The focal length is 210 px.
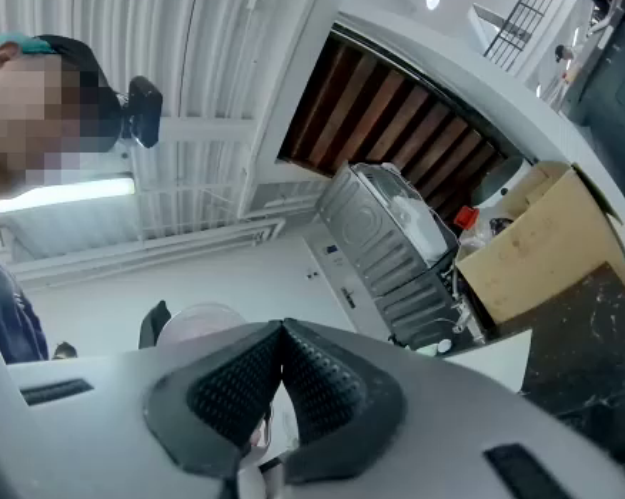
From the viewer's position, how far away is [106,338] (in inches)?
63.42

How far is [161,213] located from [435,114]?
301.2 cm

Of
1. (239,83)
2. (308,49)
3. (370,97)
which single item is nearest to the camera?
(308,49)

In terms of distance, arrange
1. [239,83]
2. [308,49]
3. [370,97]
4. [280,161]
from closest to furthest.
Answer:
[308,49] → [239,83] → [370,97] → [280,161]

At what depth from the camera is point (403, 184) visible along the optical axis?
1488 millimetres

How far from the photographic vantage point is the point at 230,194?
90.00 inches

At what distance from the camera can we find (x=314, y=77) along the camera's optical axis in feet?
4.755

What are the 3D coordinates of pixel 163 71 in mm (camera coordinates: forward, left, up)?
(906, 974, 1142)

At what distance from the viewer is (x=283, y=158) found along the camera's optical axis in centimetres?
201.1

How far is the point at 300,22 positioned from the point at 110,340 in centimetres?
322.2

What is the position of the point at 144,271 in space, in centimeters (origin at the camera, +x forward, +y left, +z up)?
(207.3, 189.9, -32.9)

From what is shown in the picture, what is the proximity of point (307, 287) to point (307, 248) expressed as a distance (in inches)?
24.29

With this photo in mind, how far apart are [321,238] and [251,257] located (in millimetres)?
1136

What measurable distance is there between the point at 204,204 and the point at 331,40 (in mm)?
2105

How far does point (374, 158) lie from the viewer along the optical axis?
2091 millimetres

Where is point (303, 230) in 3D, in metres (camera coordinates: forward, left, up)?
(3.381, 0.143, 0.299)

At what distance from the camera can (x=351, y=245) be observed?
4.959 ft

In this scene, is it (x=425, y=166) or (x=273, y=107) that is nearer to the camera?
(x=273, y=107)

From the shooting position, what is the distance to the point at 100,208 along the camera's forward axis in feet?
4.830

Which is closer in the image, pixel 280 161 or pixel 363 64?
pixel 363 64

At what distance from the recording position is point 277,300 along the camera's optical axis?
269.5 centimetres

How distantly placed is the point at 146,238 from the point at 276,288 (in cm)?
172.9
